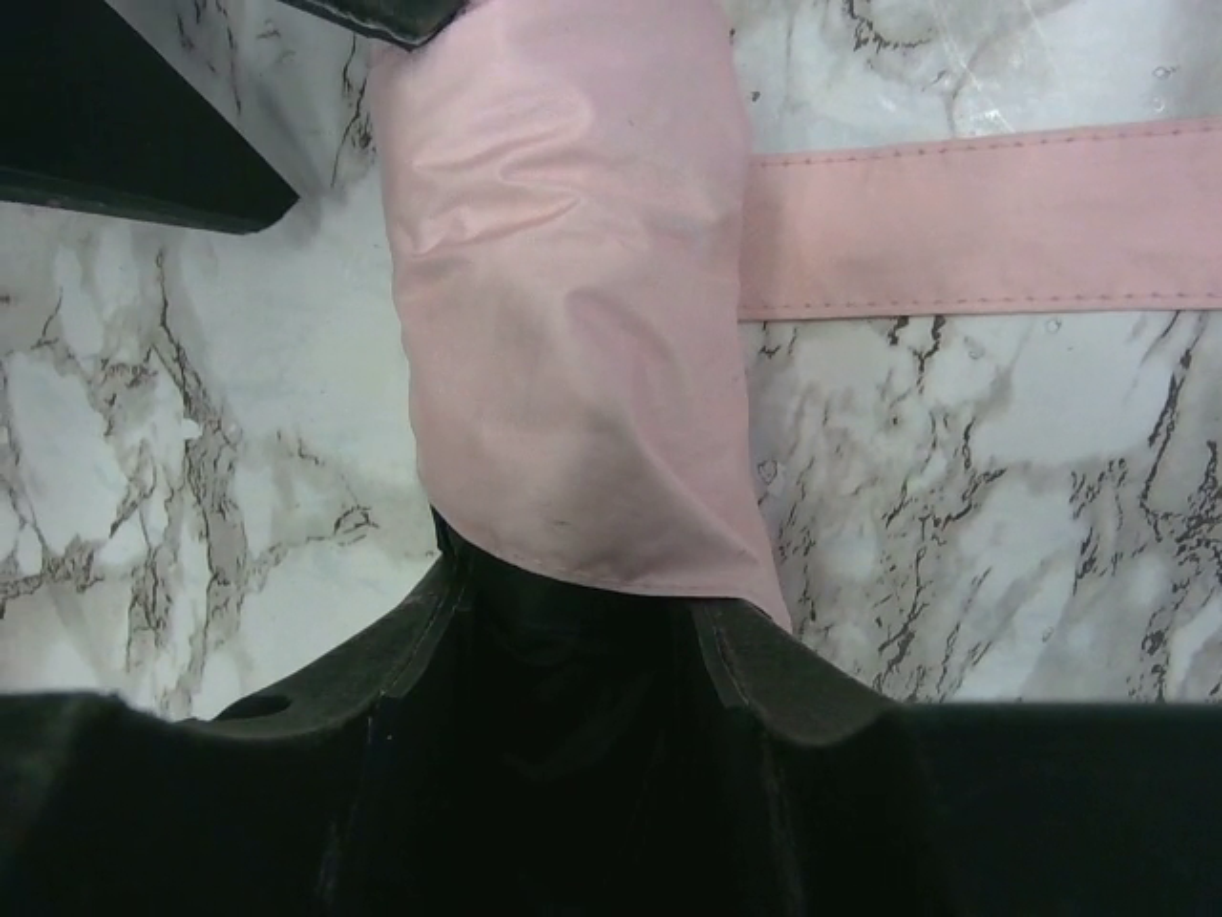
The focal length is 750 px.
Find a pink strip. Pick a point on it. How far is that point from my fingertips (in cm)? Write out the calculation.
Where the fingertips would meet: at (585, 562), depth: about 14.9 cm
Pink strip: at (1096, 218), depth: about 12.5 cm
Forward = object depth - fingertip depth = 12.5 - 14.9 = -2.4 cm
Right of the fingertips: about 8.7 cm
Down from the fingertips: about -6.1 cm
Total distance = sqrt(forward^2 + right^2 + down^2) = sqrt((-2.4)^2 + 8.7^2 + (-6.1)^2) = 10.9 cm
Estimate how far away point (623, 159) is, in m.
0.103
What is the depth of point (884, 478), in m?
0.146
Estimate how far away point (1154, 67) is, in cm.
11.7
